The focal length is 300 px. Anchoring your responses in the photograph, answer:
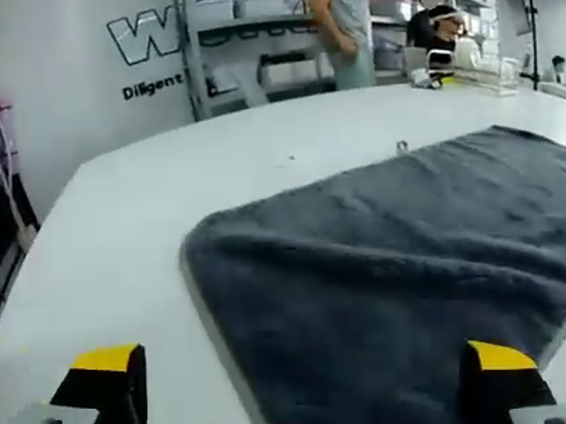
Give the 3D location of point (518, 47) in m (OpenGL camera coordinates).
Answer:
(3.989, 2.916, -3.287)

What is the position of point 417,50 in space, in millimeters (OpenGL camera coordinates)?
(1051, 1301, -1927)

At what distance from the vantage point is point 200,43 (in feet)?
7.316

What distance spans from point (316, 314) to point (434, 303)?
0.083m

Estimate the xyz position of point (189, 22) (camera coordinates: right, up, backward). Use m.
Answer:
(-0.647, 1.276, -1.633)

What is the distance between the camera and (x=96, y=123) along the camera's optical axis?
207.1cm

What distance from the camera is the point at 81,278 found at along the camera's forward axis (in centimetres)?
27.3

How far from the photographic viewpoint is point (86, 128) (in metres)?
2.037

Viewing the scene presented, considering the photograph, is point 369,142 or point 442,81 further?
point 442,81

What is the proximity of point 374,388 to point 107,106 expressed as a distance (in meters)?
2.674

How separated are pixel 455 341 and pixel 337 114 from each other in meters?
0.684

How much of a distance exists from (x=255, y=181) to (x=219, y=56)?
242.9 centimetres

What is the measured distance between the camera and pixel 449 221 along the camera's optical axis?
253mm

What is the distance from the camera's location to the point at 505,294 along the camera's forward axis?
0.165 metres

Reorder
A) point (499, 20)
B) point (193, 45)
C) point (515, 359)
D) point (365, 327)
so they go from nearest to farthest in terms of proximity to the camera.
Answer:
point (515, 359) < point (365, 327) < point (193, 45) < point (499, 20)

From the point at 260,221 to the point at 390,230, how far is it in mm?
128

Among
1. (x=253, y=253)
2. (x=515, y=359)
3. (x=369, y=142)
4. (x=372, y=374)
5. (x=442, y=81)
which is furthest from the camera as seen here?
(x=442, y=81)

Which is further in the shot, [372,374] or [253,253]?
[253,253]

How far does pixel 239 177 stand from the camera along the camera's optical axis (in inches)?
17.53

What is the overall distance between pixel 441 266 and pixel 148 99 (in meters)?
2.615

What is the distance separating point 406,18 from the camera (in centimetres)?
244.2

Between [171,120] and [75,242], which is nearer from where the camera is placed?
[75,242]

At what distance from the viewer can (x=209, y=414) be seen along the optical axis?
0.455 ft
